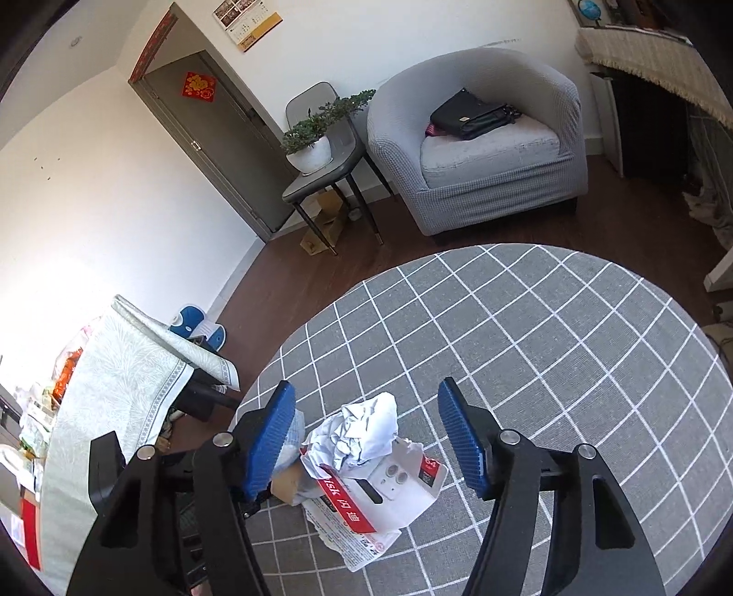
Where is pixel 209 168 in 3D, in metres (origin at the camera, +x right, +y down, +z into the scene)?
(-1.277, -1.150, 1.833)

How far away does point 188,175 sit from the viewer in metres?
1.716

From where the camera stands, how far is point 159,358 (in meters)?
0.555

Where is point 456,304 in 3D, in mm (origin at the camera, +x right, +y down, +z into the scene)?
(79, -4, 236)

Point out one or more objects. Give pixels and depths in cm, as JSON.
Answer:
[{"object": "crumpled paper", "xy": [362, 433], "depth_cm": 13.1}, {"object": "white carton", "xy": [390, 495], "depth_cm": 15.8}]

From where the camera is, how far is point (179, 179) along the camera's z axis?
5.425ft

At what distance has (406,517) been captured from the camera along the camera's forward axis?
0.142 metres

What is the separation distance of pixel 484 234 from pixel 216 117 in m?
2.375

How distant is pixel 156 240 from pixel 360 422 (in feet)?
6.941

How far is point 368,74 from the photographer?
1034mm

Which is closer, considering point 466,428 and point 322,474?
point 466,428

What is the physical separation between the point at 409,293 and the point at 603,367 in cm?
18.8

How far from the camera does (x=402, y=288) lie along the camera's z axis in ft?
0.923

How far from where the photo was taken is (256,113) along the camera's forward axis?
208.7cm

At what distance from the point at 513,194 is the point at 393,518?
943 mm

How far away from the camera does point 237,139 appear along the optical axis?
198.9cm

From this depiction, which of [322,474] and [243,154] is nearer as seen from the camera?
[322,474]

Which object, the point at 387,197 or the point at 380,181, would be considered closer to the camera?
the point at 380,181
